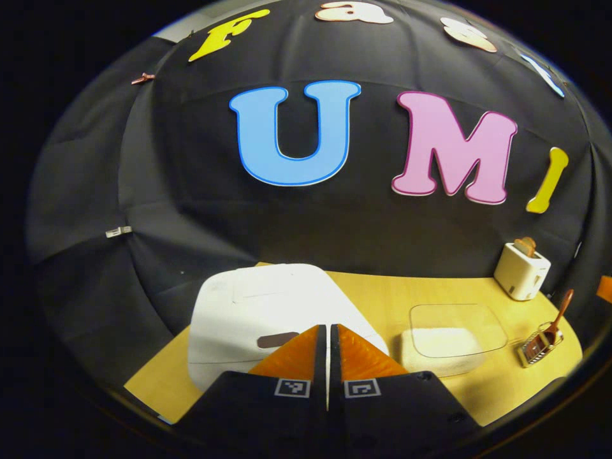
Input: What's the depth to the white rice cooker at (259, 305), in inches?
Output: 11.4 inches
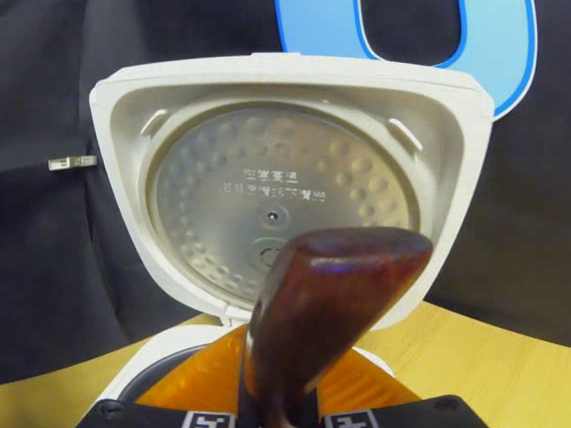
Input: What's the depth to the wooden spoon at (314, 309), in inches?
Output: 2.6 inches
